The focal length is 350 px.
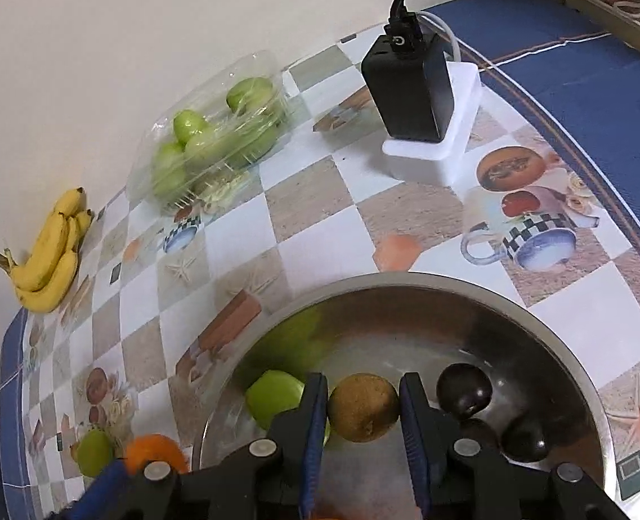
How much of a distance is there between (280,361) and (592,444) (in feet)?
0.588

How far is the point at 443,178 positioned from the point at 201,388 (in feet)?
0.769

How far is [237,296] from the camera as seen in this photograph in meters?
0.262

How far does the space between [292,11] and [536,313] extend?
0.405 meters

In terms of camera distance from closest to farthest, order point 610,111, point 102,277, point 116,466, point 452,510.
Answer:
point 452,510, point 116,466, point 610,111, point 102,277

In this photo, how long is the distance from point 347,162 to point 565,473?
0.842ft

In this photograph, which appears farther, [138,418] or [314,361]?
[138,418]

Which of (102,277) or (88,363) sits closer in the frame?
(88,363)

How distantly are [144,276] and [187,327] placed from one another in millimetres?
100

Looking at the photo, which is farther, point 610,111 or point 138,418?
point 138,418

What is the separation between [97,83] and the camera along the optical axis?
0.333 m

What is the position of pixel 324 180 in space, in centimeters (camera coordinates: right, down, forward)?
(0.3, -6.5, 27.5)

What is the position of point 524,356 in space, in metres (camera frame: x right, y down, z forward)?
(0.100, 0.046, 0.143)

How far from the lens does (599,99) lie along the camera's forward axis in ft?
0.656

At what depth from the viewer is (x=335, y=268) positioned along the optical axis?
0.235 meters

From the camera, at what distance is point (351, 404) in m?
0.109

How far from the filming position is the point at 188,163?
0.982 ft

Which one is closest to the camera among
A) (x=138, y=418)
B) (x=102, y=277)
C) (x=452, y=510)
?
(x=452, y=510)

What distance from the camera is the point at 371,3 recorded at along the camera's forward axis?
1.119 ft

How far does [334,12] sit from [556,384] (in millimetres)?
437

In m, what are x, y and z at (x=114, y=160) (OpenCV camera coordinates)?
(-0.300, -0.150, 0.424)

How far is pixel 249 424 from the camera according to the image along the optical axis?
201mm

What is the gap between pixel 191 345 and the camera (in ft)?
0.860
